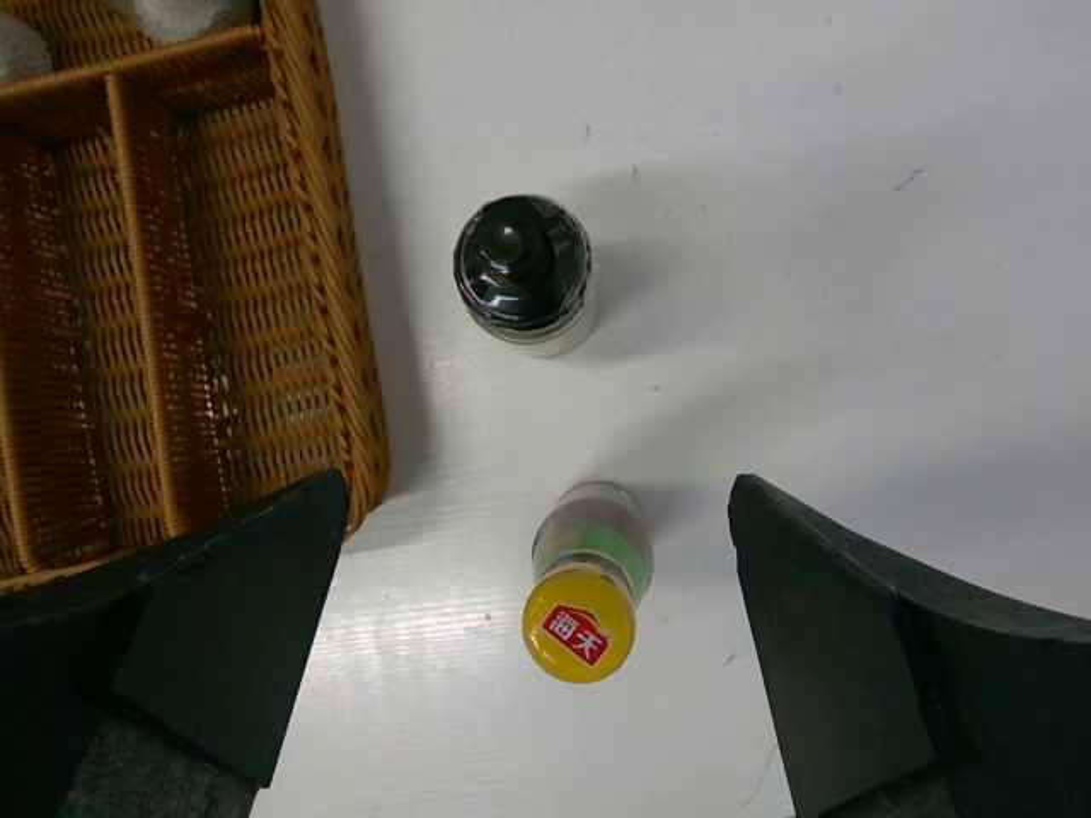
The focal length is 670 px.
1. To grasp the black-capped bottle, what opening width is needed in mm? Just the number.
57
